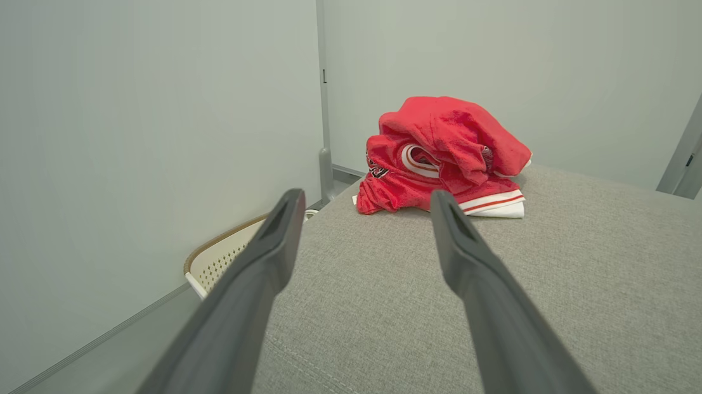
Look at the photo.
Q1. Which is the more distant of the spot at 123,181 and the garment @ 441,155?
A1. the spot at 123,181

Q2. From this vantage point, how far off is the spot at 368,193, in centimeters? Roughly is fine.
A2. 40 cm

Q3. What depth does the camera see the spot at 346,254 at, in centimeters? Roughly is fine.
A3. 34 cm

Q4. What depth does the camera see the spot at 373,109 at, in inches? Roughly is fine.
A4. 38 in

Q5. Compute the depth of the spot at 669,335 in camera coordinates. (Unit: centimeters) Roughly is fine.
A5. 24 cm

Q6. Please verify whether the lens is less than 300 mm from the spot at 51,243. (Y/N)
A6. N

